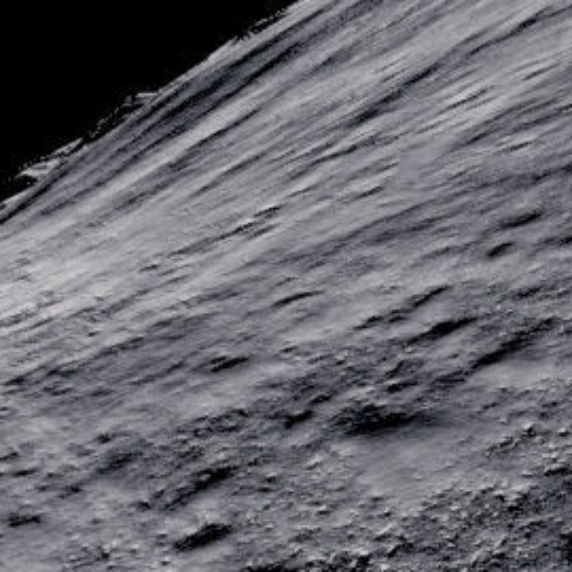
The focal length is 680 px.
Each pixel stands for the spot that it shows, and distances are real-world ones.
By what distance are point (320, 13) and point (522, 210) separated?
68560mm

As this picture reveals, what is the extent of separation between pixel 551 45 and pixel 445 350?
13.9 m

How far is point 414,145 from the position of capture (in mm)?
17977

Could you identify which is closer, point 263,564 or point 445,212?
point 263,564

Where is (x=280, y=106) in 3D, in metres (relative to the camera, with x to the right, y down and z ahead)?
(-0.51, -9.97, 40.51)

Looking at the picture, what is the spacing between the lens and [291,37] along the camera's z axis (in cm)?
7276

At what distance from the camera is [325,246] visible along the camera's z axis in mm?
14414

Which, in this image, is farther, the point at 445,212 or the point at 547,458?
the point at 445,212

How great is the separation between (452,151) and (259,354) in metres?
7.45

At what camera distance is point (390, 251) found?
12.5 meters

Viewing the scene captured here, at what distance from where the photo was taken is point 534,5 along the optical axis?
2539 centimetres

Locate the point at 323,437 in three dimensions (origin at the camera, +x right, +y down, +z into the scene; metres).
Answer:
(0.43, 1.88, 8.19)

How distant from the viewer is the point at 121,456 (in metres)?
10.1

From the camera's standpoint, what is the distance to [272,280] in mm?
14056

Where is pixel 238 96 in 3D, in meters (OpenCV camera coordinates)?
(-4.34, -15.73, 59.99)

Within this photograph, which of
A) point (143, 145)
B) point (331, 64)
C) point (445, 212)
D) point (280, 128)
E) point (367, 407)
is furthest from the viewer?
point (143, 145)

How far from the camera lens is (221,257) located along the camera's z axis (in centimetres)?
1774

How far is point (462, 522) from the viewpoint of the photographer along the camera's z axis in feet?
19.8

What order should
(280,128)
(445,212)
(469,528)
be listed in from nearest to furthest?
(469,528) → (445,212) → (280,128)

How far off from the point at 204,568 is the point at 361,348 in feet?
13.1

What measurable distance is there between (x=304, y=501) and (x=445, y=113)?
14.2 m

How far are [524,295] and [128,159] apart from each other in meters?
61.2

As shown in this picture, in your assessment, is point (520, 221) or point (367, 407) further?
point (520, 221)
